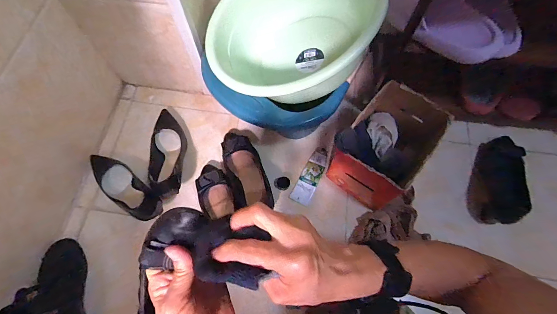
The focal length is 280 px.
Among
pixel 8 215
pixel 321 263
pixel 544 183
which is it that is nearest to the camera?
pixel 321 263

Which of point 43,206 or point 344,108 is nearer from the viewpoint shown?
point 43,206

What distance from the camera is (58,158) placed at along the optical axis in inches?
23.67

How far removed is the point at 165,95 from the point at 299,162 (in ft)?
1.329

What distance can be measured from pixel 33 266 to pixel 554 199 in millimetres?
1182

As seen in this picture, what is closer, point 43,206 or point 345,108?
point 43,206

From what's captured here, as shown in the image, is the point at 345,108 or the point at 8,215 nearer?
the point at 8,215

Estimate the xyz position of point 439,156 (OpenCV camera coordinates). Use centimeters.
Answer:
(38.4, -0.2, 67.8)

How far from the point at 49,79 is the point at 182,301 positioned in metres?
0.562

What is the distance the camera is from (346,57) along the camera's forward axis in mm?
481

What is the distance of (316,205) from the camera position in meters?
0.664

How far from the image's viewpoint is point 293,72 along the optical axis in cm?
66.3

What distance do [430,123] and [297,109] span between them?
28.2 cm

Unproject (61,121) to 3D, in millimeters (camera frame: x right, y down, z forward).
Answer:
(-460, -75, 601)

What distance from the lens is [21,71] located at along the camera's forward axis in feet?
1.660

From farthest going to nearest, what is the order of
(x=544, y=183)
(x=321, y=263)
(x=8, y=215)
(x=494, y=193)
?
(x=544, y=183) → (x=494, y=193) → (x=8, y=215) → (x=321, y=263)

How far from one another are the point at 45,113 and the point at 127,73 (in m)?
0.239

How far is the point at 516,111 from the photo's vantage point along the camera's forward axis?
0.744 metres

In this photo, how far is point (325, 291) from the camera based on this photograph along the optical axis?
259 mm

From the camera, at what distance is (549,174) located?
71.9 cm

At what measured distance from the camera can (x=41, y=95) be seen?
0.549 meters

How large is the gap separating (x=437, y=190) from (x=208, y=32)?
0.649m

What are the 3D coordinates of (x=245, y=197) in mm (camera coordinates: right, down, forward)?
(-75, 91, 644)
